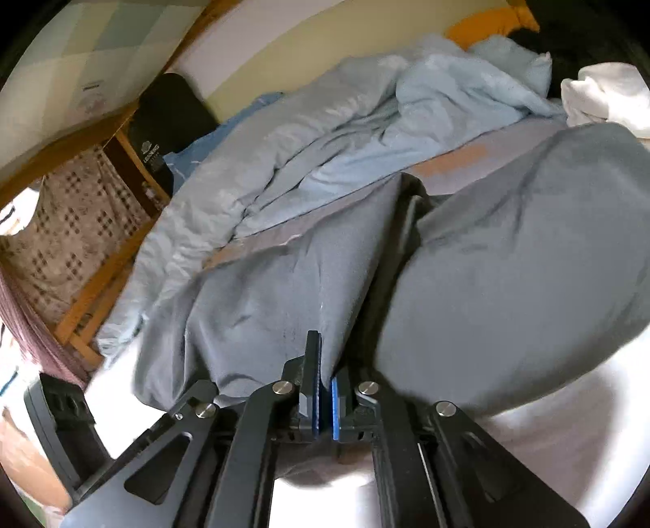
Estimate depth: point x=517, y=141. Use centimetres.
About 24.7 centimetres
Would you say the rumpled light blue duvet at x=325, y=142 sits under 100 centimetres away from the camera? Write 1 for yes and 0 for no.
1
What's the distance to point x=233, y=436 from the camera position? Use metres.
About 0.061 metres
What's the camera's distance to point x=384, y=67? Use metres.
About 0.467 metres
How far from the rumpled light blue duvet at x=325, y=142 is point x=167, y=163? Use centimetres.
About 95.6 centimetres
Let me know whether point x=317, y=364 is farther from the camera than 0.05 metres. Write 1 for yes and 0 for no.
1
